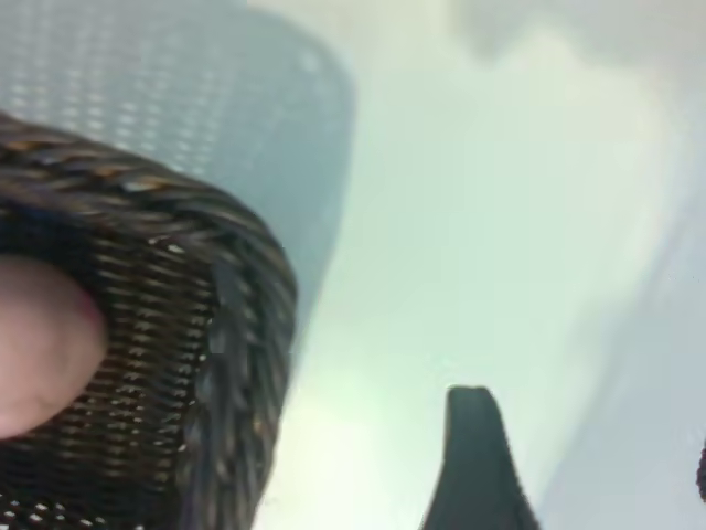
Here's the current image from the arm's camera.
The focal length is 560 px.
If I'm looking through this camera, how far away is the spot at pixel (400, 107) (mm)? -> 209 millimeters
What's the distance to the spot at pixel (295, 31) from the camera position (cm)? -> 20.3 centimeters
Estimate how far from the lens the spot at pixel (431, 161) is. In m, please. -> 0.215 meters
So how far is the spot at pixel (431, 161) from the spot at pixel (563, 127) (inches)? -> 2.0 inches
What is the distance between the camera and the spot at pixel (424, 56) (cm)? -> 20.5 centimeters
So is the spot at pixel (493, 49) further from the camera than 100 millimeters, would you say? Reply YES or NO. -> YES
